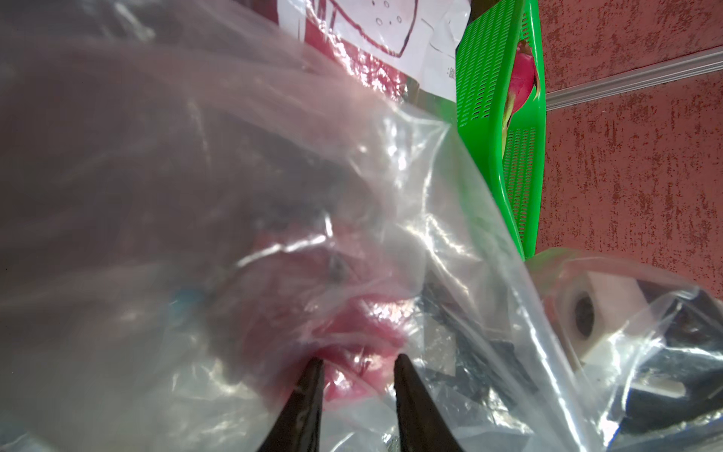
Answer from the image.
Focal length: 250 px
Of the spot at (606, 212) and the spot at (578, 52), the lower depth value goes to the spot at (578, 52).
Seen from the camera, the spot at (572, 134) lies at a depth of 673 mm.
In camera coordinates, the spot at (562, 239) has a depth of 670 mm.
In camera coordinates, the spot at (552, 121) has a depth of 704 mm.
